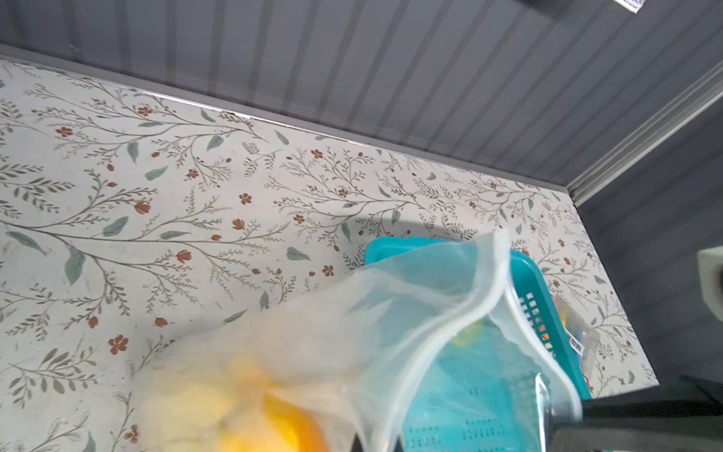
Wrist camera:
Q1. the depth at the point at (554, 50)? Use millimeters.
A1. 591 millimeters

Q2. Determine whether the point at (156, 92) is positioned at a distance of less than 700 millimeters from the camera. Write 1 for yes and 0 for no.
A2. 1

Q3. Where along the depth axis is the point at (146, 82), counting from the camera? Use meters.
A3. 0.537 meters

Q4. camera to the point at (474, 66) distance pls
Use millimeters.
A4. 602 millimeters

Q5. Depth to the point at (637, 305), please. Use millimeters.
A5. 741 millimeters

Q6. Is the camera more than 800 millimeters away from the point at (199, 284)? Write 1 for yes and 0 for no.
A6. 0

